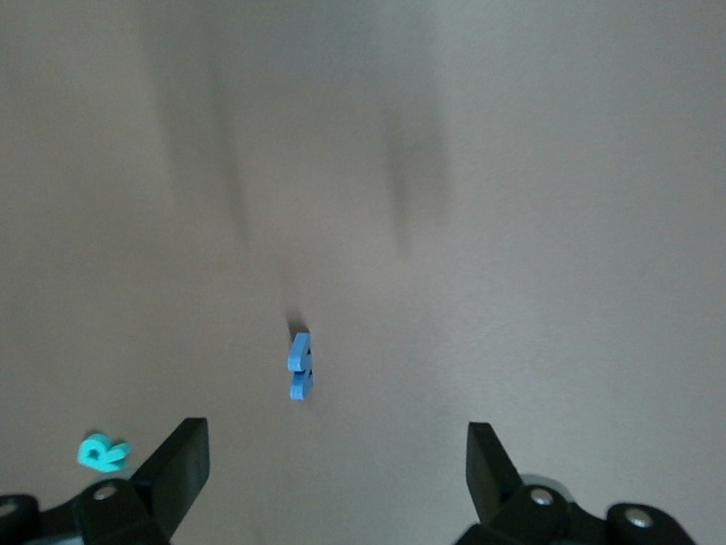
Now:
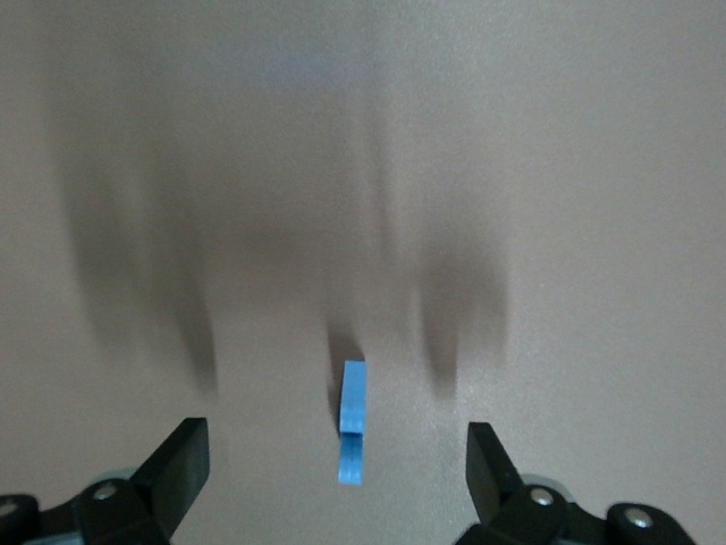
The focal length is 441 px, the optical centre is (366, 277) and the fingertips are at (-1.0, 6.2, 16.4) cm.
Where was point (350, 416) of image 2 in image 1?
[294, 362]
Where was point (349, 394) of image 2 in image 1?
[296, 350]
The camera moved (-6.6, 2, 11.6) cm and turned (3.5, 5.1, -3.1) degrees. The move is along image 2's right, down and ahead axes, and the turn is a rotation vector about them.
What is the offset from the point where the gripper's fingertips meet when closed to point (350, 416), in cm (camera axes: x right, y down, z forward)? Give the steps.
Same point in image 1: (294, 362)
Lens distortion: small
Corrected for the turn = (294, 362) rotated by (-3.5, -5.1, 3.1) degrees = (246, 387)
Disparity in x = 246 - 350 = -104 px
Pixels from centre = 246 - 366 = -120 px
Depth = (focal length * move right - pixels from centre * move ahead) / disparity = (441 * (-6.6) - (-120) * 11.6) / (-104) = (-2910.6 - (-1392)) / (-104) = -1518.6 / (-104) = 14.6 cm
Right of the camera = (x - centre x) * depth / focal length = (350 - 366) * 14.6 / 441 = -0.5 cm
Down from the camera = (y - centre y) * depth / focal length = (416 - 277) * 14.6 / 441 = 4.6 cm
From the fingertips = (right, down, depth) - fingertips = (-0.5, 4.6, 14.6) - (-1.0, 6.2, 16.4) = (0.5, -1.6, -1.8) cm
Would the fingertips close on that exact spot? maybe
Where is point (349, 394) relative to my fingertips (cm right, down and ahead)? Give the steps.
Same point in image 1: (296, 350)
Lens distortion: small
Corrected for the turn = (296, 350) rotated by (-3.5, -5.1, 3.1) degrees = (249, 375)
Disparity in x = 249 - 349 = -100 px
Pixels from centre = 249 - 366 = -117 px
Depth = (focal length * move right - pixels from centre * move ahead) / disparity = (441 * (-6.6) - (-117) * 11.6) / (-100) = (-2910.6 - (-1357.2)) / (-100) = -1553.4 / (-100) = 15.5 cm
Right of the camera = (x - centre x) * depth / focal length = (349 - 366) * 15.5 / 441 = -0.6 cm
Down from the camera = (y - centre y) * depth / focal length = (394 - 277) * 15.5 / 441 = 4.1 cm
From the fingertips = (right, down, depth) - fingertips = (-0.6, 4.1, 15.5) - (-1.0, 6.2, 16.4) = (0.4, -2.1, -0.9) cm
Would the fingertips close on that exact spot? no
